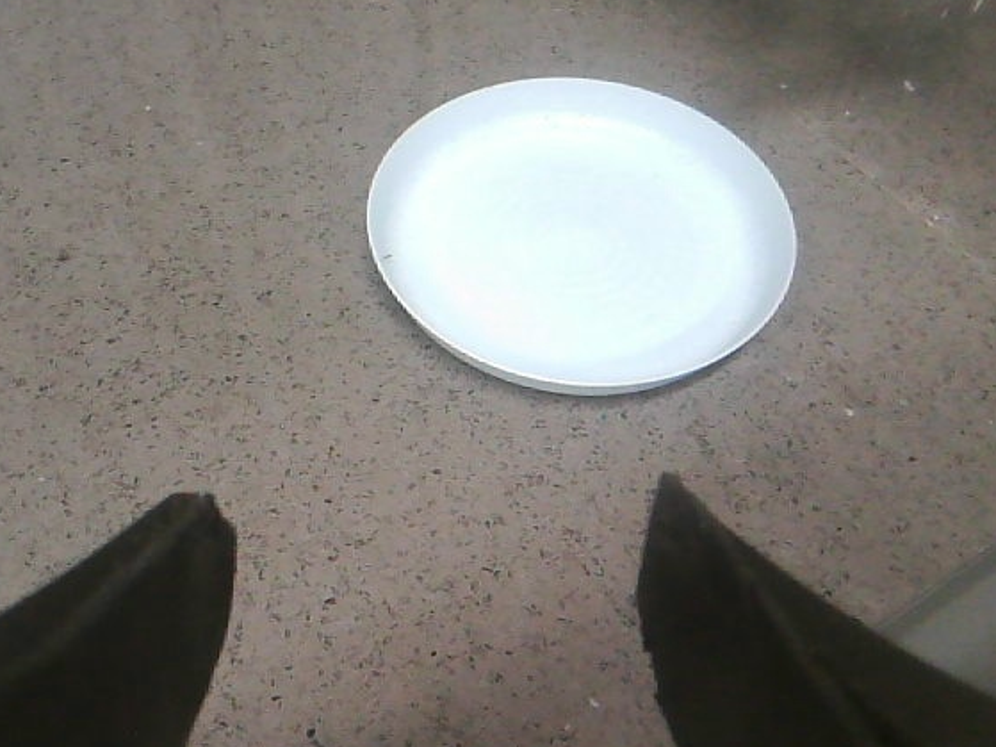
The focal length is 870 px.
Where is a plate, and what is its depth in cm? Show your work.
Pixel: (581, 234)
Opposite edges: (369, 236), (795, 236)
Size in pixels = 795 - 369 = 426 px
True size: about 18.1 cm
Distance from the camera = focal length * true size / size in pixels = 870 * 18.1 / 426 = 37.0 cm
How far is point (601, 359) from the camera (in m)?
0.352
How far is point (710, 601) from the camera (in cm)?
9.7
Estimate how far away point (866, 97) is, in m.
0.457
